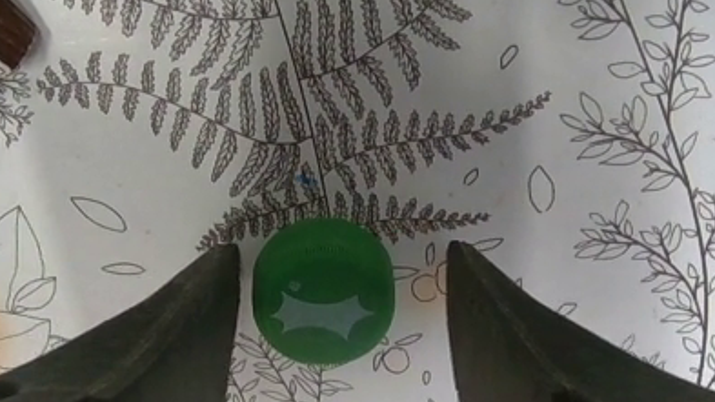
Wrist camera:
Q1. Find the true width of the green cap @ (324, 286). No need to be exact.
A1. I'd estimate 3 cm.

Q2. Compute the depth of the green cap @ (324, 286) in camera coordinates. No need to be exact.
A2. Approximately 14 cm.

